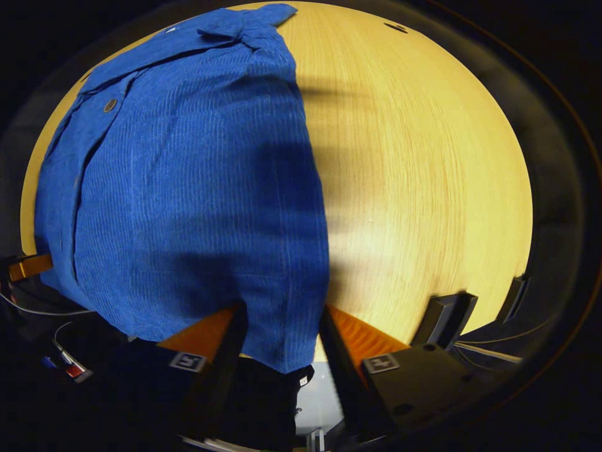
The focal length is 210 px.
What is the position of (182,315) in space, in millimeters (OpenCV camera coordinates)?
(-85, 74, 113)

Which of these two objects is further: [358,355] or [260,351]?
[260,351]

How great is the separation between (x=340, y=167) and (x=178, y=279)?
14.3 cm

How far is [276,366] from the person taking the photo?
4.75 inches

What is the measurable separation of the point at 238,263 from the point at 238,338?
0.180 feet

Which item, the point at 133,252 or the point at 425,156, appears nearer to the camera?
the point at 133,252

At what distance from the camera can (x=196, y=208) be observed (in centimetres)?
11.5

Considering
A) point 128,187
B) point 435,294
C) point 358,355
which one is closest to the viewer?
point 358,355

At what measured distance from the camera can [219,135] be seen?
0.376 ft

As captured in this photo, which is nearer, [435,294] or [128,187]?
[128,187]

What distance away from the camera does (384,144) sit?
0.13m

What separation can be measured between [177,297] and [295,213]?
10.6 centimetres

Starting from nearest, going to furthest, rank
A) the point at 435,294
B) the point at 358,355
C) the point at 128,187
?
the point at 358,355, the point at 128,187, the point at 435,294

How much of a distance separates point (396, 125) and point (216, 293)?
0.20 metres

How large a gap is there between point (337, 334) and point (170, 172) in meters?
0.16

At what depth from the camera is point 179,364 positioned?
0.173 ft

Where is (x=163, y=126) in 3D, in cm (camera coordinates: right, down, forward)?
(-10.2, -8.9, 10.9)

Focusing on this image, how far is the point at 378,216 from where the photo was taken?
0.13m

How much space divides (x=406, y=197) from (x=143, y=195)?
19.5 cm

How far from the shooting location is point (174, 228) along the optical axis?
0.12 meters

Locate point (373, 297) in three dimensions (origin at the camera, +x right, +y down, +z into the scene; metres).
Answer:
(0.055, 0.059, 0.133)

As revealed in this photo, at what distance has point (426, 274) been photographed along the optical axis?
0.441 feet

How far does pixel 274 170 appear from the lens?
4.72 inches
